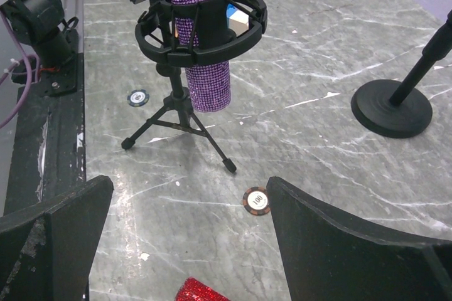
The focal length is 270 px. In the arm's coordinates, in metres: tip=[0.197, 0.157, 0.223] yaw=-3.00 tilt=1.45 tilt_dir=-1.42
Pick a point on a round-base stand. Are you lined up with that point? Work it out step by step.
Round-base stand: at (397, 121)
Where the gripper would land, going straight down: (209, 261)
Offset right in the picture ≈ 0.280 m
Offset up in the picture ≈ 0.185 m
Picture right, in the arm's axes = (cos(yaw), sin(yaw)) = (cos(-3.00), sin(-3.00)) = (-0.990, -0.141)
Picture up, in the arm's axes = (-sin(yaw), cos(yaw)) = (0.141, -0.990)
Move = offset right * picture right + offset up * picture up = 0.280 * (-0.990, -0.141) + 0.185 * (0.141, -0.990) = (-0.251, -0.223) m
Goal = tip + move = (0.197, 0.157) + (-0.251, -0.223) = (-0.054, -0.066) m
Length of the move = sqrt((-0.251)^2 + (-0.223)^2) = 0.336 m
Lined up (within 0.02 m)? 0.336 >= 0.02, so no
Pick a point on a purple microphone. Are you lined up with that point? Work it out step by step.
Purple microphone: at (208, 78)
Where the gripper would land, going straight down: (209, 261)
Offset right in the picture ≈ 0.012 m
Offset up in the picture ≈ 0.100 m
Picture right, in the arm's axes = (cos(yaw), sin(yaw)) = (cos(-3.00), sin(-3.00)) = (-0.990, -0.141)
Picture up, in the arm's axes = (-sin(yaw), cos(yaw)) = (0.141, -0.990)
Move = offset right * picture right + offset up * picture up = 0.012 * (-0.990, -0.141) + 0.100 * (0.141, -0.990) = (0.002, -0.101) m
Goal = tip + move = (0.197, 0.157) + (0.002, -0.101) = (0.199, 0.056) m
Length of the move = sqrt(0.002^2 + (-0.101)^2) = 0.101 m
Lined up (within 0.02 m)? 0.101 >= 0.02, so no
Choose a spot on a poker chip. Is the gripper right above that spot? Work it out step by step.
Poker chip: at (256, 204)
Where the gripper would land, going straight down: (209, 261)
Offset right in the picture ≈ 0.064 m
Offset up in the picture ≈ 0.072 m
Picture right, in the arm's axes = (cos(yaw), sin(yaw)) = (cos(-3.00), sin(-3.00)) = (-0.990, -0.141)
Picture up, in the arm's axes = (-sin(yaw), cos(yaw)) = (0.141, -0.990)
Move = offset right * picture right + offset up * picture up = 0.064 * (-0.990, -0.141) + 0.072 * (0.141, -0.990) = (-0.053, -0.080) m
Goal = tip + move = (0.197, 0.157) + (-0.053, -0.080) = (0.144, 0.077) m
Length of the move = sqrt((-0.053)^2 + (-0.080)^2) = 0.096 m
Lined up (within 0.02 m)? 0.096 >= 0.02, so no
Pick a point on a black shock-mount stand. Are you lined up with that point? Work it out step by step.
Black shock-mount stand: at (221, 46)
Where the gripper would land, going straight down: (209, 261)
Offset right in the picture ≈ 0.022 m
Offset up in the picture ≈ 0.101 m
Picture right, in the arm's axes = (cos(yaw), sin(yaw)) = (cos(-3.00), sin(-3.00)) = (-0.990, -0.141)
Picture up, in the arm's axes = (-sin(yaw), cos(yaw)) = (0.141, -0.990)
Move = offset right * picture right + offset up * picture up = 0.022 * (-0.990, -0.141) + 0.101 * (0.141, -0.990) = (-0.008, -0.103) m
Goal = tip + move = (0.197, 0.157) + (-0.008, -0.103) = (0.189, 0.054) m
Length of the move = sqrt((-0.008)^2 + (-0.103)^2) = 0.103 m
Lined up (within 0.02 m)? 0.103 >= 0.02, so no
